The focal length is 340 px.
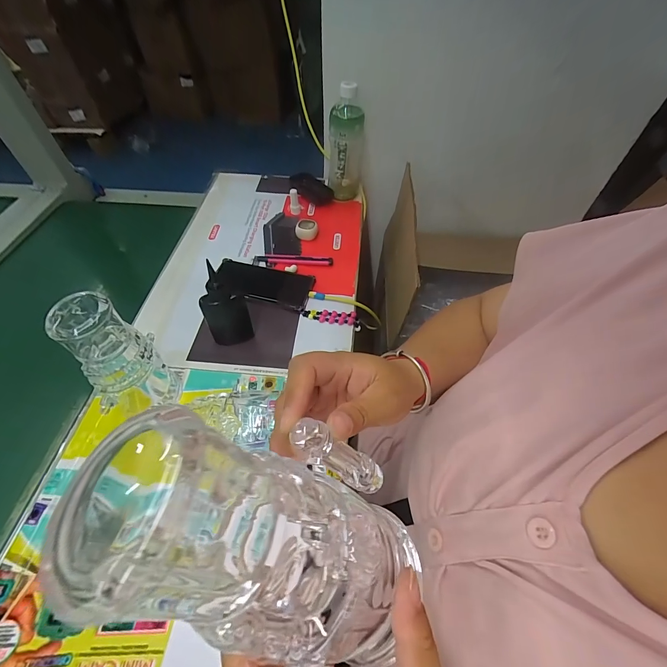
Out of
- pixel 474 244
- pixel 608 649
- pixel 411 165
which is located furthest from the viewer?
pixel 474 244

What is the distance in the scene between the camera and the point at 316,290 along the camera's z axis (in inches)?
22.15

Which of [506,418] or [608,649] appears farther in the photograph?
[506,418]

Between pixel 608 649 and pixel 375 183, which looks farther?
pixel 375 183

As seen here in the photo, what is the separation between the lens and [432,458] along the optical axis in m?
0.264

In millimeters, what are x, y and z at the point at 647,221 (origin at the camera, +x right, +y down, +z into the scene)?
(200, -72, 215)

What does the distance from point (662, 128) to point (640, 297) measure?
4.710ft

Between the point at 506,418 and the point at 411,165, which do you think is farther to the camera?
the point at 411,165

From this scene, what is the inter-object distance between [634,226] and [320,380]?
0.752ft

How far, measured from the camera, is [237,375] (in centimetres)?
46.3

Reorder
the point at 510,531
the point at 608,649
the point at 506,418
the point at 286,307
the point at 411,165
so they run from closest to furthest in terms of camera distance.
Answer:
1. the point at 608,649
2. the point at 510,531
3. the point at 506,418
4. the point at 286,307
5. the point at 411,165

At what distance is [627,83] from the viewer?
0.620 metres

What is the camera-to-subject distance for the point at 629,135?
0.708m

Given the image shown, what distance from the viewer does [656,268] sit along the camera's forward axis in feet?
0.643

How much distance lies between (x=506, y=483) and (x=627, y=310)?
0.128m

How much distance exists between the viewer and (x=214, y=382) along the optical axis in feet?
1.496

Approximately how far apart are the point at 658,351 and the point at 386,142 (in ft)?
1.969

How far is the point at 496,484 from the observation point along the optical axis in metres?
0.219

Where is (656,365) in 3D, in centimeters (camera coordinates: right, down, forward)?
(17.2, 1.7, 18.0)

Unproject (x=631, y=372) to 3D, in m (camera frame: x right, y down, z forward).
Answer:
(0.165, 0.022, 0.187)

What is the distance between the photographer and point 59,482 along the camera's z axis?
14.91 inches

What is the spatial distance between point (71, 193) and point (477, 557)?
39.86 inches

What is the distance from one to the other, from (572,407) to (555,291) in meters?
0.087
